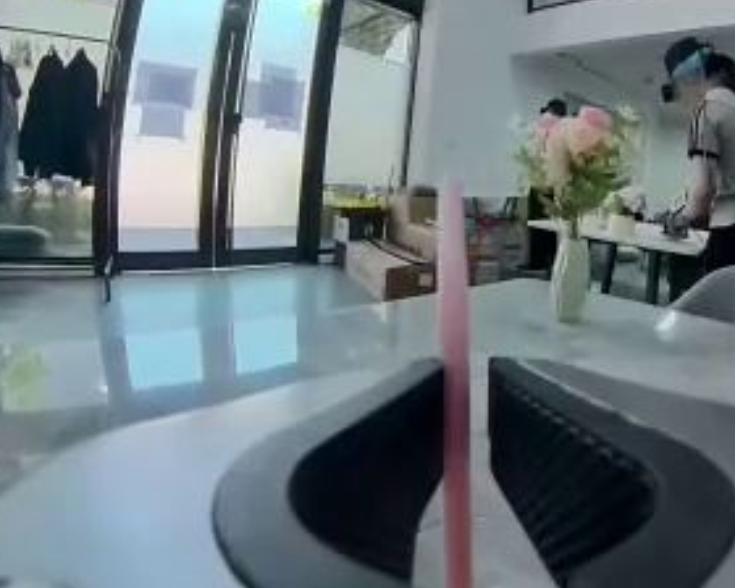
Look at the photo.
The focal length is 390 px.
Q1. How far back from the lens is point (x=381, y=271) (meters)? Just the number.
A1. 2.8

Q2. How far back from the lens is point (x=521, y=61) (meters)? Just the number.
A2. 3.8

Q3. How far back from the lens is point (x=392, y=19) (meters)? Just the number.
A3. 3.2

